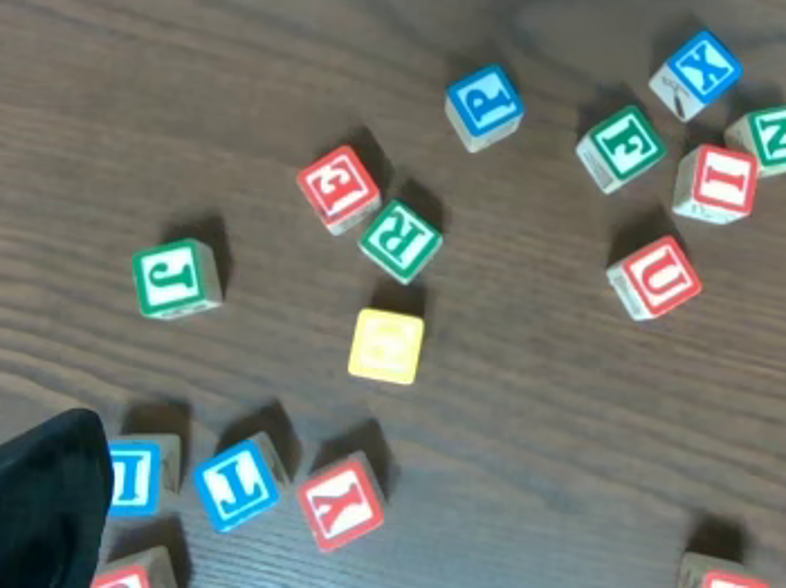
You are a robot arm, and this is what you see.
Rotating the picture 90 degrees counterclockwise, which would sit farther right, the yellow block @ (389, 331) or the green-edged block @ (403, 239)?
The yellow block.
Which side of the photo, bottom or top, should a crop start from so that the yellow block @ (389, 331) disappears before the green-edged block @ (403, 239)?
Bottom.
